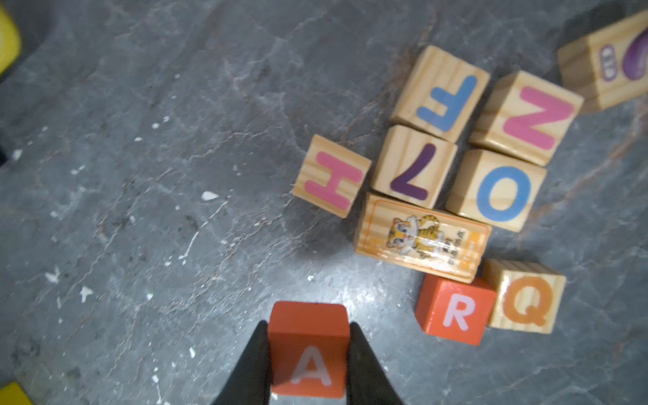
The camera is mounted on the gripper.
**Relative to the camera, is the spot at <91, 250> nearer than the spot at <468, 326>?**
no

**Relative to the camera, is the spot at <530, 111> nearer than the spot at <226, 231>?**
yes

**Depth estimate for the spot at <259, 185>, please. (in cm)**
13.0 centimeters

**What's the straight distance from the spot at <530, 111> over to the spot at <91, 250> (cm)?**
25.2 centimeters

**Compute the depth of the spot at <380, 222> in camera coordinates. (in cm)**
11.2 centimeters

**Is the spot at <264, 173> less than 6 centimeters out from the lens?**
no

